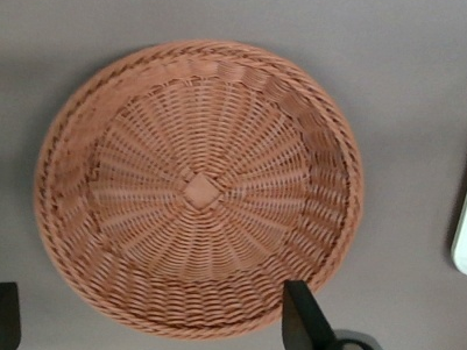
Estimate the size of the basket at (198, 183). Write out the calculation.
True span ≈ 28.9 cm
Edges: (35, 190), (361, 190)
Span in pixels = 361 − 35 = 326 px
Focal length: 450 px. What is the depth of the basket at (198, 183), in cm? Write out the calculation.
Distance from the camera = focal length × true span / span in pixels = 450 × 28.9 / 326 = 39.9 cm
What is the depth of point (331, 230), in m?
0.435
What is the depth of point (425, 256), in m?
0.505
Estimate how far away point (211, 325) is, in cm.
44.9
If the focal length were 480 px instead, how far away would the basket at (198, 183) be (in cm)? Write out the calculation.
Distance from the camera = focal length × true span / span in pixels = 480 × 28.9 / 326 = 42.6 cm
